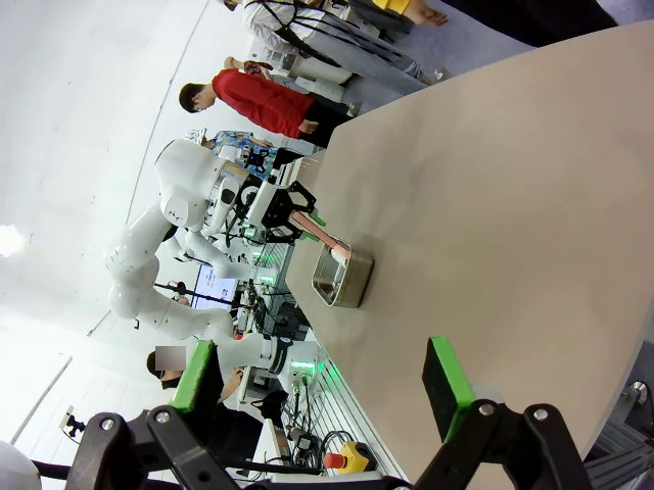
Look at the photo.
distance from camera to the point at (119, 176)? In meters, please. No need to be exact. 4.10 meters
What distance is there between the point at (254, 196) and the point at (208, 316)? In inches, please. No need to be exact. 23 inches
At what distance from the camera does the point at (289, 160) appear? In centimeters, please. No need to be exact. 339 centimeters
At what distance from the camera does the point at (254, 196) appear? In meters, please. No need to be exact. 0.64 meters
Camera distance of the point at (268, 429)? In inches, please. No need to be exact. 56 inches
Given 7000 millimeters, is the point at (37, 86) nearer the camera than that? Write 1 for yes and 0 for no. 1
